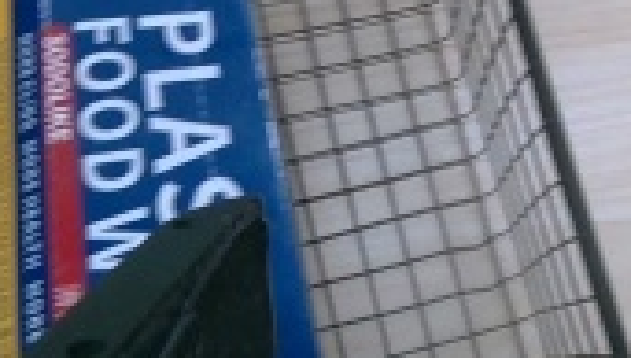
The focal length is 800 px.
What's the spatial distance between the spot at pixel column 356, row 9 and the box at column 156, row 171 in m? A rough figure will do. Number only.
Answer:
0.12
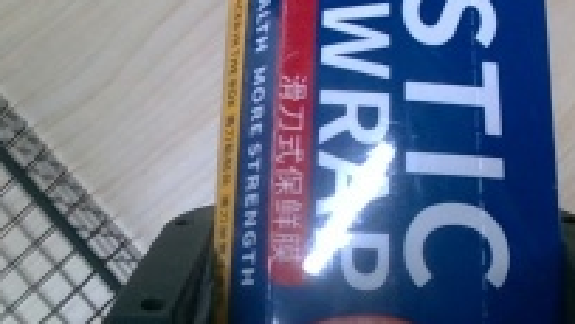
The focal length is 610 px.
What's the spatial distance between the plastic wrap box at column 393, row 223 and the spot at pixel column 204, row 66 in m? A rough figure will do. Number only.
Answer:
0.20
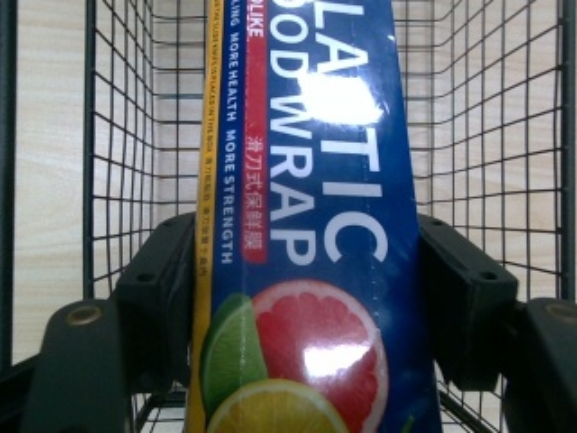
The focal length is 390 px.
What's the spatial distance between the wrap box at column 312, row 224 and the spot at pixel column 159, row 35 in m? A rough figure will do. Number only.
Answer:
0.16
